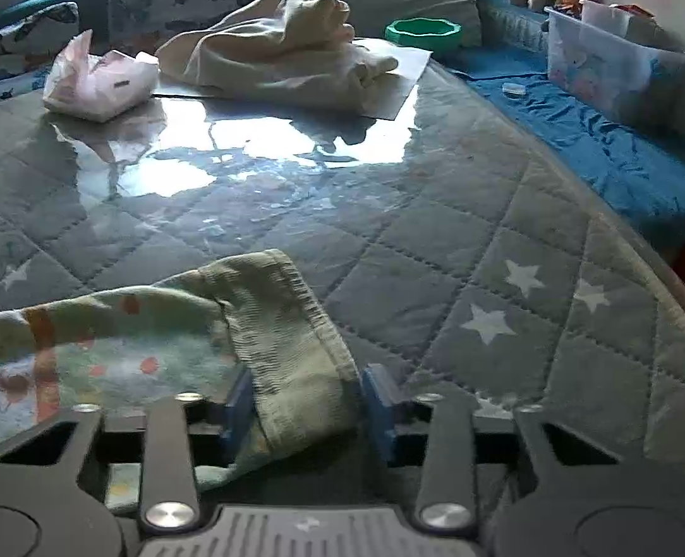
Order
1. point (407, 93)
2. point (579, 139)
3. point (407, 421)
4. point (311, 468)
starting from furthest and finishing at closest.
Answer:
point (579, 139) → point (407, 93) → point (311, 468) → point (407, 421)

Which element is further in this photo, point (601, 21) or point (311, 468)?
point (601, 21)

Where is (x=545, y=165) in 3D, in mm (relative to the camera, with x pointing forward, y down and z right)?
(306, -78, 146)

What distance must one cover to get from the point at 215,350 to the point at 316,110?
25.1 cm

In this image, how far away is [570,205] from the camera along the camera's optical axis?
0.270m

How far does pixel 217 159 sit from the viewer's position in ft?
1.003

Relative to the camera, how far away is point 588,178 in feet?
2.907

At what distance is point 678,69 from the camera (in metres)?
0.985

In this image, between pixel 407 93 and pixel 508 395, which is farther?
pixel 407 93

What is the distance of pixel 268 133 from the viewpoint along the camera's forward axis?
13.13 inches

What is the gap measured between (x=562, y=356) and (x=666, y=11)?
1.509m

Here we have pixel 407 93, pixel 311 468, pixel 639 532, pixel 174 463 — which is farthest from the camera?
pixel 407 93

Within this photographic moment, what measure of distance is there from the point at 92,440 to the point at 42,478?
0.017 metres

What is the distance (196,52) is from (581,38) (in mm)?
1226

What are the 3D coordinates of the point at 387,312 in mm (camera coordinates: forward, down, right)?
(204, 15, 19)

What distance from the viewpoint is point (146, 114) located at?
0.372m

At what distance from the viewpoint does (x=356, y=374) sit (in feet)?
0.541

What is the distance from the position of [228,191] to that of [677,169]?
3.769ft

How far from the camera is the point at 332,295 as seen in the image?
0.696ft

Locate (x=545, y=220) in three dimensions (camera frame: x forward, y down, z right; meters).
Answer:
(0.257, -0.033, 0.119)

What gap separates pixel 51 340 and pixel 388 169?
0.722ft

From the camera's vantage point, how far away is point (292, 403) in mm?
158

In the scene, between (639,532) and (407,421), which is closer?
(639,532)
